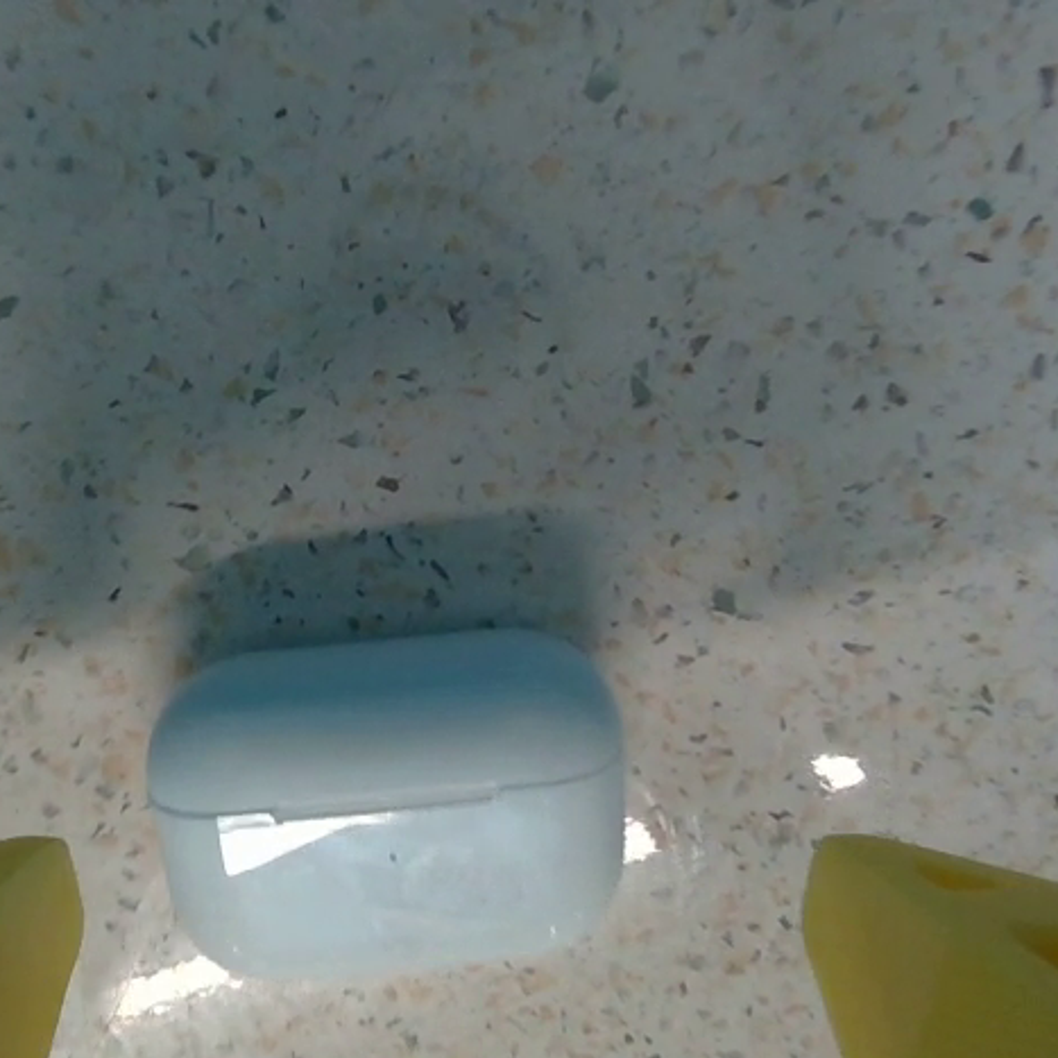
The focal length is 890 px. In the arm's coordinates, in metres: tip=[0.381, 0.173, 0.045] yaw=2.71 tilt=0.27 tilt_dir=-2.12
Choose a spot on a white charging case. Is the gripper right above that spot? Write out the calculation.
White charging case: pixel (374, 805)
Where the gripper would land: (436, 826)
Gap right in the picture ~ -0.007 m
Gap up in the picture ~ 0.003 m
Picture right, in the arm's axes = (cos(yaw), sin(yaw)) = (cos(2.71), sin(2.71)) = (-0.908, 0.418)
Picture up, in the arm's axes = (-sin(yaw), cos(yaw)) = (-0.418, -0.908)
Move = gap right * picture right + gap up * picture up = -0.007 * (-0.908, 0.418) + 0.003 * (-0.418, -0.908) = (0.005, -0.006) m
Goal = tip + move = (0.381, 0.173) + (0.005, -0.006) = (0.386, 0.167) m
Distance to move = sqrt(0.005**2 + (-0.006)**2) = 0.008 m
Lined up (within 0.02 m)? 0.008 < 0.02, so yes
